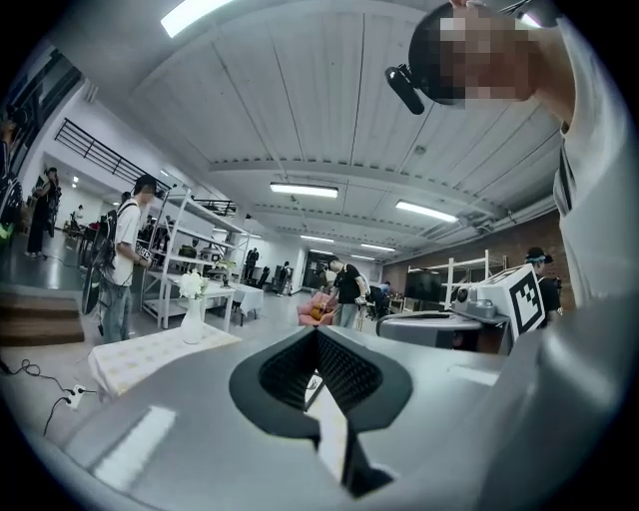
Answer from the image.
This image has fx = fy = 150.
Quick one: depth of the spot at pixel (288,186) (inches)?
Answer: 94.2 inches.
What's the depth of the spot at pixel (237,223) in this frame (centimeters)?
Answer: 381.3 centimeters.
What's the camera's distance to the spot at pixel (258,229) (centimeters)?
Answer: 505.4 centimeters.
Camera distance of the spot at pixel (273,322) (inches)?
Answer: 117.4 inches.
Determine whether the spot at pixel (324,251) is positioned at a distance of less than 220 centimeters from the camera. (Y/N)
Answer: N.
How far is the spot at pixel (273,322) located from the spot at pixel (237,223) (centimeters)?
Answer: 274.4 centimeters.
